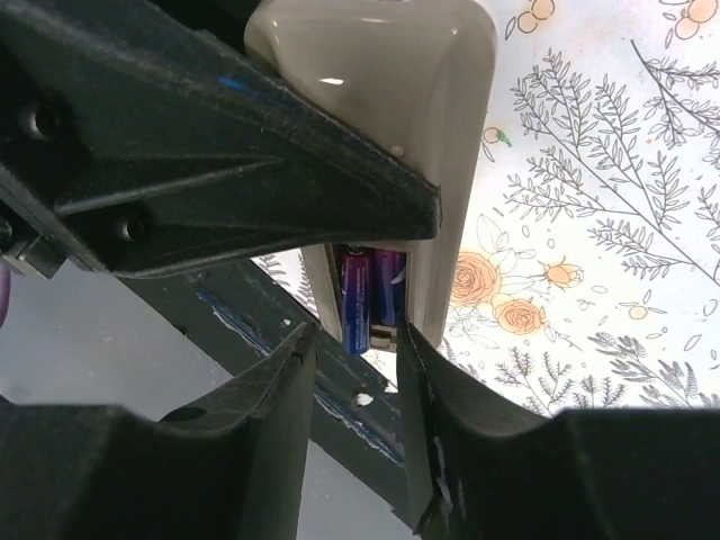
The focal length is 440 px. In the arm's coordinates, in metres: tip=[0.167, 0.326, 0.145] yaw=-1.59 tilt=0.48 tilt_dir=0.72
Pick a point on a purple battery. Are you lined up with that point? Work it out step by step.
Purple battery: at (356, 267)
Going straight down, the gripper lands at: (356, 331)
Offset right in the image: about 0.001 m
Offset up in the image: about 0.027 m
Image right, in the arm's axes = (cos(yaw), sin(yaw)) = (cos(-1.59), sin(-1.59)) = (-0.019, -1.000)
Image up, in the arm's axes = (-sin(yaw), cos(yaw)) = (1.000, -0.019)
Move = offset right * image right + offset up * image up = 0.001 * (-0.019, -1.000) + 0.027 * (1.000, -0.019) = (0.027, -0.002) m
New position = tip + move = (0.167, 0.326) + (0.027, -0.002) = (0.194, 0.324) m
Distance to move = sqrt(0.027^2 + (-0.002)^2) = 0.027 m
Lined up (within 0.02 m)? 0.027 >= 0.02, so no
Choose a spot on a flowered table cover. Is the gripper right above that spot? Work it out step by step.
Flowered table cover: at (586, 291)
Going straight down, the gripper lands at: (356, 331)
Offset right in the image: about 0.093 m
Offset up in the image: about -0.044 m (measured parallel to the ground, though from here the point appears above the landing spot)
Image right, in the arm's axes = (cos(yaw), sin(yaw)) = (cos(-1.59), sin(-1.59)) = (-0.019, -1.000)
Image up, in the arm's axes = (-sin(yaw), cos(yaw)) = (1.000, -0.019)
Move = offset right * image right + offset up * image up = 0.093 * (-0.019, -1.000) + (-0.044) * (1.000, -0.019) = (-0.046, -0.092) m
New position = tip + move = (0.167, 0.326) + (-0.046, -0.092) = (0.121, 0.234) m
Distance to move = sqrt((-0.046)^2 + (-0.092)^2) = 0.103 m
Lined up (within 0.02 m)? 0.103 >= 0.02, so no
